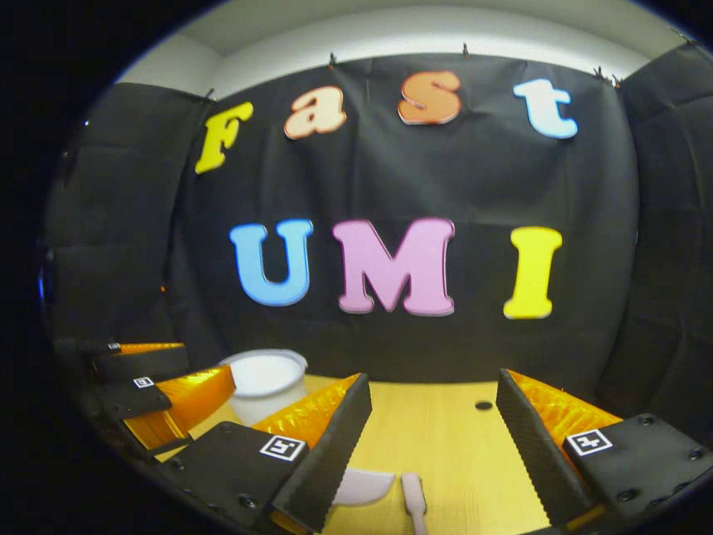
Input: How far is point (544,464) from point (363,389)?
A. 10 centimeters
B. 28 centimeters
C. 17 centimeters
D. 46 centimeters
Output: A
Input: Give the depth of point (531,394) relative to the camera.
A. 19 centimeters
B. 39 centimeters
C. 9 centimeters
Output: C
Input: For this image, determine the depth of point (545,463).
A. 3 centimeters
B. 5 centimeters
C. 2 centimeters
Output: B
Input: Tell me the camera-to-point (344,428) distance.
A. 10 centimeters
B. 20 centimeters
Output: A
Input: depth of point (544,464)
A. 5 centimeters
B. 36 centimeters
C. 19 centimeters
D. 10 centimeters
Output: A
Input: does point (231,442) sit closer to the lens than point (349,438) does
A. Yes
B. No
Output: A
